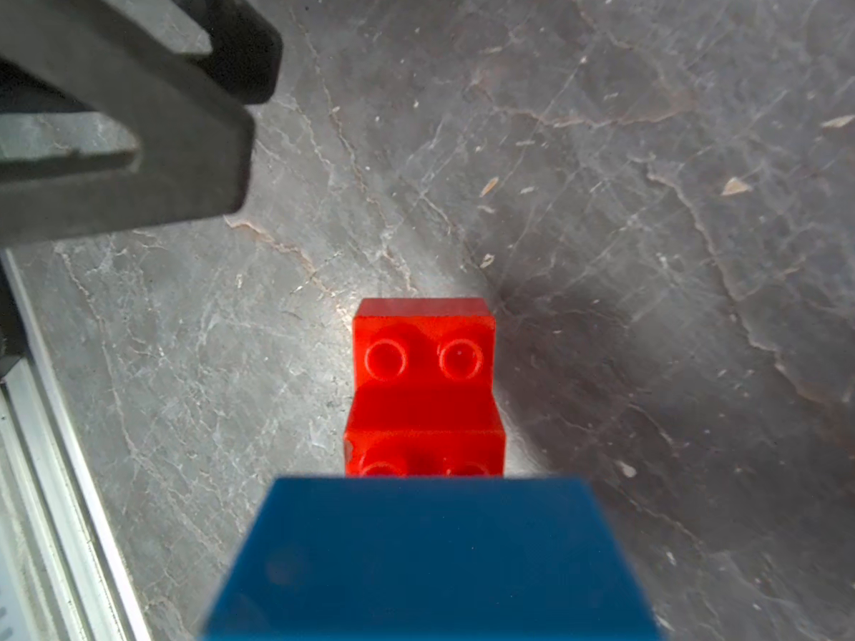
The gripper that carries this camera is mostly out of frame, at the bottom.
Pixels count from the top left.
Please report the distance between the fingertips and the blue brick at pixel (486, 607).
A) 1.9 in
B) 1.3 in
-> A
